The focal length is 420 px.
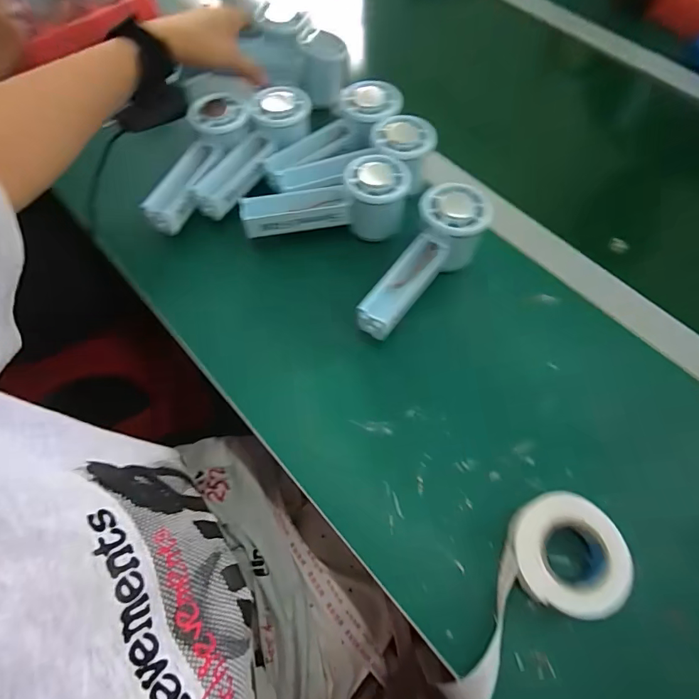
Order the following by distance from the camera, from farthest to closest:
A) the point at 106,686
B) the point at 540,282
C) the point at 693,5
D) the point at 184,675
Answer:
the point at 693,5
the point at 540,282
the point at 184,675
the point at 106,686

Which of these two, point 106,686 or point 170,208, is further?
point 170,208

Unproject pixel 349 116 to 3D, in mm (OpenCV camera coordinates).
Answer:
(0, -231, 420)

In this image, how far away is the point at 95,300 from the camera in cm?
60.1

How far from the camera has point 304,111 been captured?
1.371ft

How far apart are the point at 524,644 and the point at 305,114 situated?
47.4 cm

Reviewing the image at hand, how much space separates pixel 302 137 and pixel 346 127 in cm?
4.6

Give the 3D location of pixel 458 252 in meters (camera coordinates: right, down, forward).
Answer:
(0.102, -0.091, 0.397)

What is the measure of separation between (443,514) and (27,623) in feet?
0.793

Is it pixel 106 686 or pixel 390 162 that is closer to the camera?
pixel 106 686

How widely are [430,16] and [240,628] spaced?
984 mm

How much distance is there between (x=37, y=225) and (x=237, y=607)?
52.1 cm

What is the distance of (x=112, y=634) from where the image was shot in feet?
0.631

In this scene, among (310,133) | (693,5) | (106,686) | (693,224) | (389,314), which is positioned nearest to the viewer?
(106,686)

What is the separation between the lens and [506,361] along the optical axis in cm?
36.8

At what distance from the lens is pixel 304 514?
49.2 cm

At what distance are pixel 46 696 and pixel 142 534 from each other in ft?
0.241

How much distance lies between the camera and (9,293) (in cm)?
31.2

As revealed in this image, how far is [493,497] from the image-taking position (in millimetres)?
313

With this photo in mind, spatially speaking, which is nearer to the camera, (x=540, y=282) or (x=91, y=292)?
(x=540, y=282)

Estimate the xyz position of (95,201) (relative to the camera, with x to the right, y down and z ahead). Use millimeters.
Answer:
(-268, -155, 446)

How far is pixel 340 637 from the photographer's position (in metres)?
0.419

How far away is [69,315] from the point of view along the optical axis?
0.599 metres
